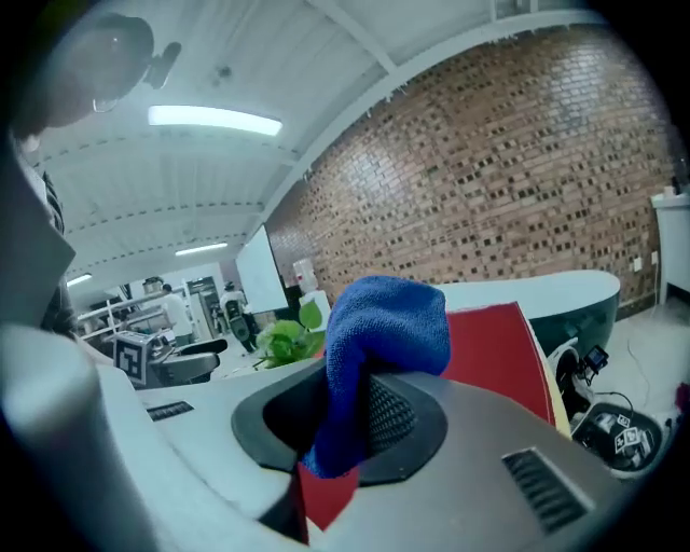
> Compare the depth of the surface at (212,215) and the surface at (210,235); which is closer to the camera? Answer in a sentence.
That would be the surface at (212,215).
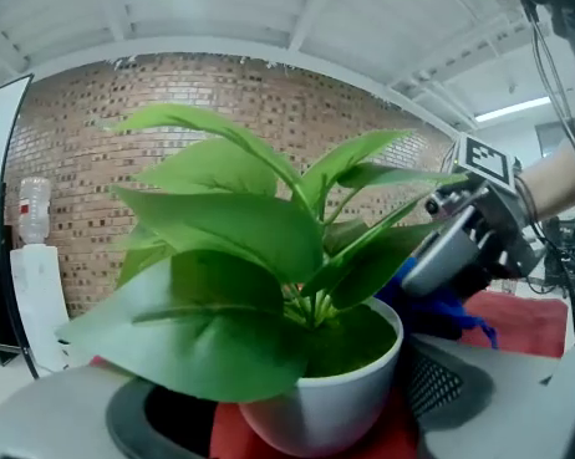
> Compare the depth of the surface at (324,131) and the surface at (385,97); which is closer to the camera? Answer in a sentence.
That would be the surface at (324,131).
